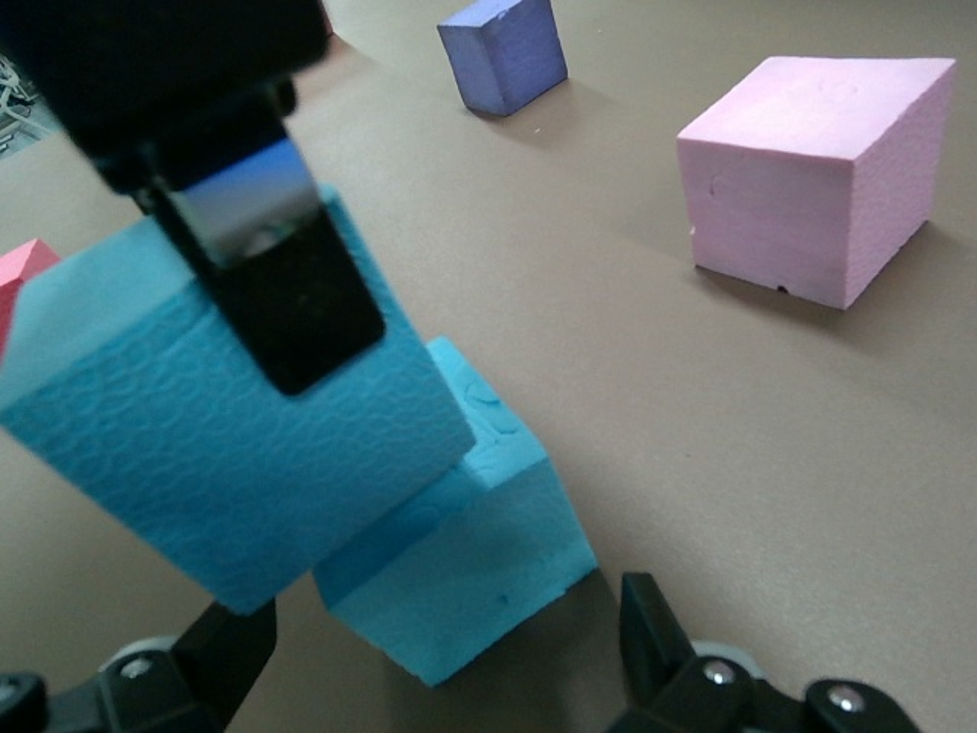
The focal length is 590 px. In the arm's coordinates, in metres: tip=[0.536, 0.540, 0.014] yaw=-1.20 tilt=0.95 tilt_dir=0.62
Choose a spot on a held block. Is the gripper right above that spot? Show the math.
Held block: at (231, 445)
Going straight down, the gripper lands at: (453, 583)
Offset right in the image ≈ -0.004 m
Offset up in the image ≈ -0.013 m (measured in the arm's xy plane; from this camera angle, the point appears above the landing spot)
Image right, in the arm's axes = (cos(yaw), sin(yaw)) = (cos(-1.20), sin(-1.20)) = (0.362, -0.932)
Image up, in the arm's axes = (-sin(yaw), cos(yaw)) = (0.932, 0.362)
Move = offset right × image right + offset up × image up = -0.004 × (0.362, -0.932) + (-0.013) × (0.932, 0.362) = (-0.014, -0.001) m
New position = tip + move = (0.536, 0.540) + (-0.014, -0.001) = (0.522, 0.539) m
Distance to move = √((-0.014)² + (-0.001)²) = 0.014 m
Lined up (within 0.02 m)? 0.014 < 0.02, so yes
